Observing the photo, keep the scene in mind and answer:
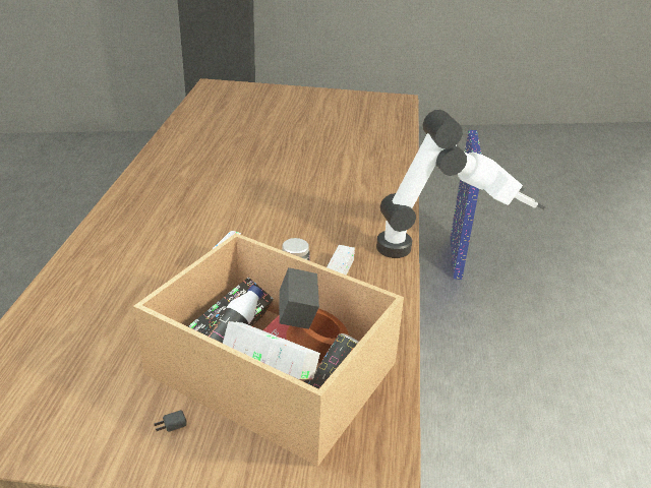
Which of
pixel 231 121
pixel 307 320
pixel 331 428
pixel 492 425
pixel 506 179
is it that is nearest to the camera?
pixel 331 428

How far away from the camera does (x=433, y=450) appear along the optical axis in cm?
191.7

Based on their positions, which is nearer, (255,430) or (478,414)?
(255,430)

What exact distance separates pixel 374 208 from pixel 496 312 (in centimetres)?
89.0

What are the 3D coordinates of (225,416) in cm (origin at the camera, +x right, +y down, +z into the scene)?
(-18.3, 31.6, 118.6)

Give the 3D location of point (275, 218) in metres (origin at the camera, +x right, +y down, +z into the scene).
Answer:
(-0.138, -0.071, 1.776)

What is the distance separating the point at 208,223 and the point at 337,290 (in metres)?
0.579

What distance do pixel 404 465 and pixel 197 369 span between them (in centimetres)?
39.9

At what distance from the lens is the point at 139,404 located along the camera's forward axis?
120.5cm

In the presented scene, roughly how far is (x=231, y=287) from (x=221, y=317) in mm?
209

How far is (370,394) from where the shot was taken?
1.242 meters

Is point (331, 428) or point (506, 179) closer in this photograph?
point (331, 428)

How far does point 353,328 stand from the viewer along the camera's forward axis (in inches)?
52.13

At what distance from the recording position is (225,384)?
1.137 metres

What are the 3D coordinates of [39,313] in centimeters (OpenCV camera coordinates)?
(-62.2, 15.1, 140.8)

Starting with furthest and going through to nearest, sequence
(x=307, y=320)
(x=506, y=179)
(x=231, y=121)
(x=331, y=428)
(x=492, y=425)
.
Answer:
(x=231, y=121), (x=492, y=425), (x=506, y=179), (x=307, y=320), (x=331, y=428)

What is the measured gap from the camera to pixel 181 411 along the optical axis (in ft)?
3.837

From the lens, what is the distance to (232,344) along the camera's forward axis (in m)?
1.181

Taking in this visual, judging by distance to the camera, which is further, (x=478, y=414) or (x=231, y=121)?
(x=231, y=121)

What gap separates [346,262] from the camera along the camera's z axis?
1.544m

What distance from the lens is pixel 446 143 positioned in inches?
58.71

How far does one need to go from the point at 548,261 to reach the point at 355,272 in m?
1.484

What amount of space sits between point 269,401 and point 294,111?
153.1cm
